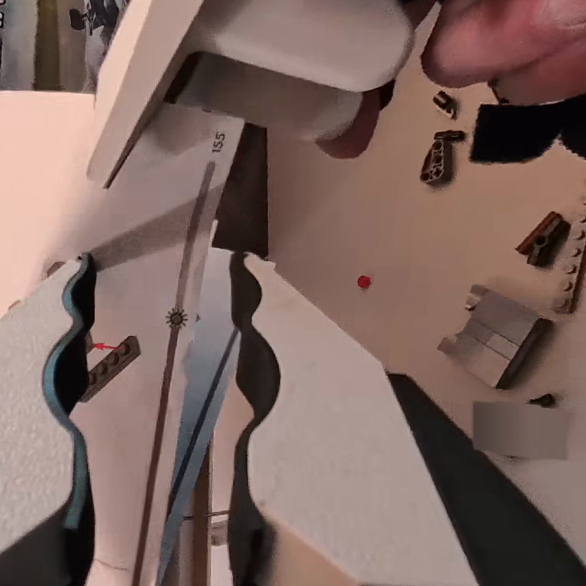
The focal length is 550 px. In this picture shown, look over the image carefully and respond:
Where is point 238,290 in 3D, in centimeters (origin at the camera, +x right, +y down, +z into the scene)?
(-1.3, -0.1, 12.3)

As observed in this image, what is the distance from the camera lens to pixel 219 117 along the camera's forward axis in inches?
5.99

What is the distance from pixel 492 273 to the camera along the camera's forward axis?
327 mm

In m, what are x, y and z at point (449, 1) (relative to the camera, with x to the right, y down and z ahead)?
(0.039, -0.079, 0.169)

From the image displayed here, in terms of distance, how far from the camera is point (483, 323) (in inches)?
12.54

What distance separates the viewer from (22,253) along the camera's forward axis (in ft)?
0.475

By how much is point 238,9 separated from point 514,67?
0.078 metres

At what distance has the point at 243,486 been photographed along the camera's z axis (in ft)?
0.239

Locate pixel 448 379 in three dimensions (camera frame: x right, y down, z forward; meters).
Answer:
(0.081, 0.049, 0.336)

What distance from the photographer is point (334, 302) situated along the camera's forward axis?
1.331 feet

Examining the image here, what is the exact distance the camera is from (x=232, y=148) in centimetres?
15.2

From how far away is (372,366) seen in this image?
10.0 centimetres

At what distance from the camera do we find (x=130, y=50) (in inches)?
4.70
